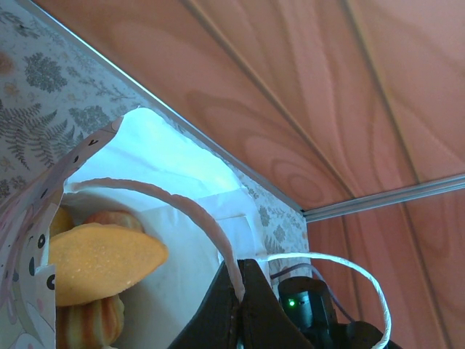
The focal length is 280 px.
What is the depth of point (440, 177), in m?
0.876
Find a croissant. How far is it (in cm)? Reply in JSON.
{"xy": [91, 325], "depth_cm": 23.5}
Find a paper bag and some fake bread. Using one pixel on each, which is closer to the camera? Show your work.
Paper bag: pixel (171, 165), depth ≈ 20.2 cm
Fake bread: pixel (100, 259), depth ≈ 24.3 cm
Compare the depths: 20.2 < 24.3
Closer: paper bag
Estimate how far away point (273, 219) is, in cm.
85.4
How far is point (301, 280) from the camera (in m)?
0.430
